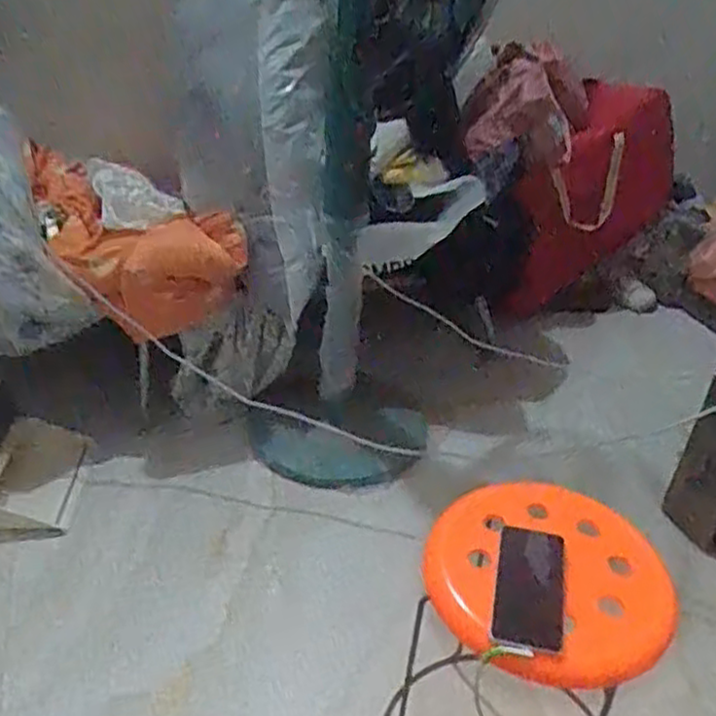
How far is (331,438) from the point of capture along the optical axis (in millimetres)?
1495

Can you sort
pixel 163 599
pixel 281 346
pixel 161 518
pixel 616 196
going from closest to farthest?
pixel 163 599 → pixel 161 518 → pixel 281 346 → pixel 616 196

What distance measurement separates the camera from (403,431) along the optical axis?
1.427 meters

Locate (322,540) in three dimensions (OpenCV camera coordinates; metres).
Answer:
(-0.071, 0.363, 1.460)

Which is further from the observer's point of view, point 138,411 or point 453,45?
point 138,411

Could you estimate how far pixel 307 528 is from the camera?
1.484m

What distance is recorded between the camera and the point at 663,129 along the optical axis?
222.4cm

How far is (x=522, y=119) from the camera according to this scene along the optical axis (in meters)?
1.853

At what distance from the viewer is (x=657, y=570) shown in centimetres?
82.8

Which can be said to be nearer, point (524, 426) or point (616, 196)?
point (524, 426)

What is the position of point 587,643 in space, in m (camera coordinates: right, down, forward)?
(0.238, 0.296, 0.761)

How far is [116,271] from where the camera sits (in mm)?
1480

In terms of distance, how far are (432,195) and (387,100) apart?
0.935 feet

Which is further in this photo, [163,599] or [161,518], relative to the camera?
[161,518]

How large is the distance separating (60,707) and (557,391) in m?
1.239

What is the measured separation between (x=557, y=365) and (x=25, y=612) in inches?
47.72

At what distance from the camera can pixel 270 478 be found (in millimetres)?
1544

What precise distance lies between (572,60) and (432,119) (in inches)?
32.14

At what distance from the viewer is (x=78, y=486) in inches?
56.76

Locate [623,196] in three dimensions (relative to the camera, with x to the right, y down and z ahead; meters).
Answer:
(0.778, -0.473, 2.153)

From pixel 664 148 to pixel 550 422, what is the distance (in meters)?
1.007

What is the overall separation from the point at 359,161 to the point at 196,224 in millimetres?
351

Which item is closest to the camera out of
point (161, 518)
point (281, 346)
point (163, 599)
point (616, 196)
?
point (163, 599)
